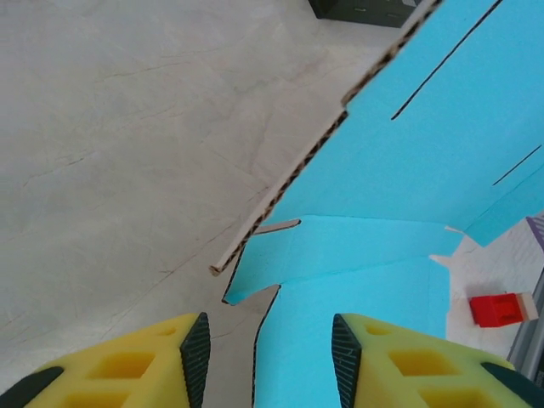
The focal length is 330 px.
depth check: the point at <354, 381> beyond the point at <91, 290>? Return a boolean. False
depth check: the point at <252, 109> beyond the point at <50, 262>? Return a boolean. True
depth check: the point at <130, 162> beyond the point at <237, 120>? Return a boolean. False
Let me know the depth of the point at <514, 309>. 371 mm
